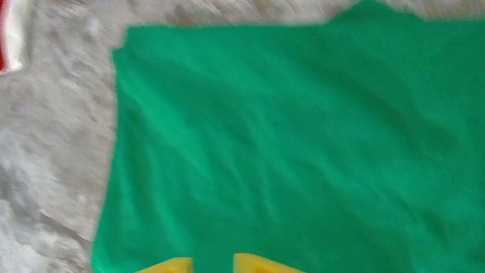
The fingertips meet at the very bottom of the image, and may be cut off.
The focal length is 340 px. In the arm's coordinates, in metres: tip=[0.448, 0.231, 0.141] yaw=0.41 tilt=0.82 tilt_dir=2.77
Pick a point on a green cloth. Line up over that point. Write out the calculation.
Green cloth: pixel (318, 148)
Where the gripper would land: (328, 227)
Gap right in the picture ~ -0.002 m
Gap up in the picture ~ 0.040 m
Picture right, in the arm's axes = (cos(yaw), sin(yaw)) = (cos(0.41), sin(0.41)) = (0.917, 0.399)
Picture up, in the arm's axes = (-sin(yaw), cos(yaw)) = (-0.399, 0.917)
Move = gap right * picture right + gap up * picture up = -0.002 * (0.917, 0.399) + 0.040 * (-0.399, 0.917) = (-0.018, 0.036) m
Target = tip + move = (0.448, 0.231) + (-0.018, 0.036) = (0.430, 0.267) m
Length of the move = sqrt((-0.018)**2 + 0.036**2) = 0.040 m
Already lined up (within 0.02 m)? 0.040 >= 0.02, so no
